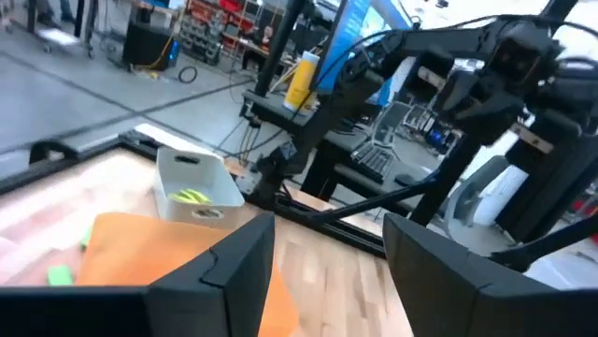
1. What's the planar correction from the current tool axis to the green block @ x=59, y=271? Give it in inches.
Left: 12.5 inches, down: 7.6 inches.
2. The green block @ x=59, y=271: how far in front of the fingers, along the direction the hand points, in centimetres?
21.4 centimetres.
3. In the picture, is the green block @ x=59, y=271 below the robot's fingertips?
Yes.
